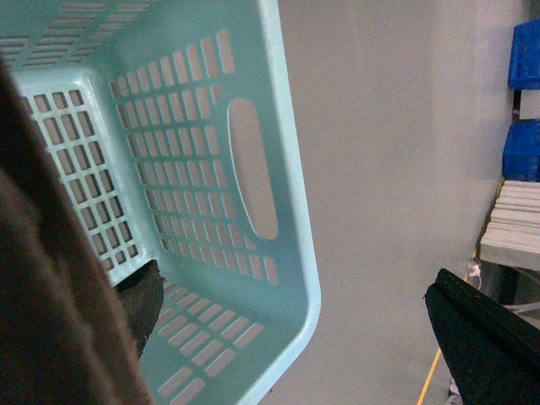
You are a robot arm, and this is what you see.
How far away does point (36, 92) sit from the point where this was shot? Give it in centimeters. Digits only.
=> 27
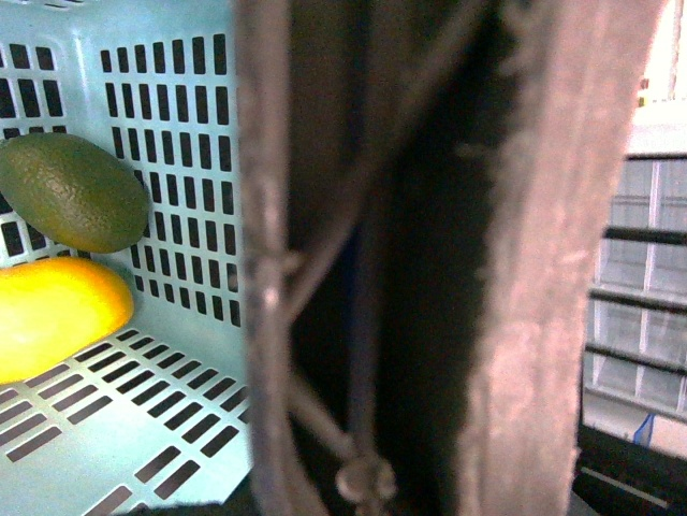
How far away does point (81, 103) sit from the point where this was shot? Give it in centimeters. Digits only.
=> 27
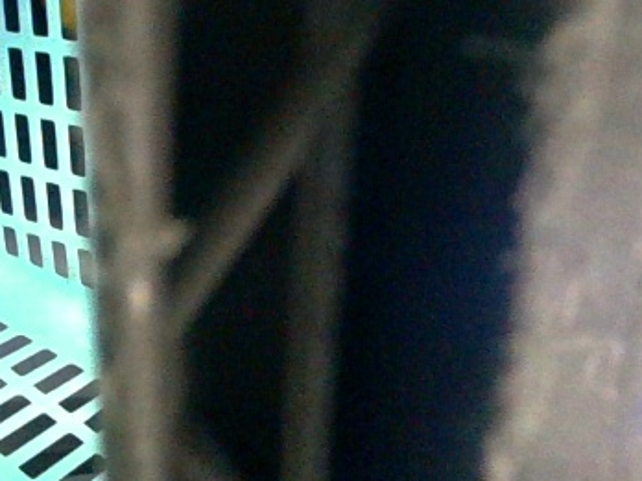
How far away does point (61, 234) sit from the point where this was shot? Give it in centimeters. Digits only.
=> 30
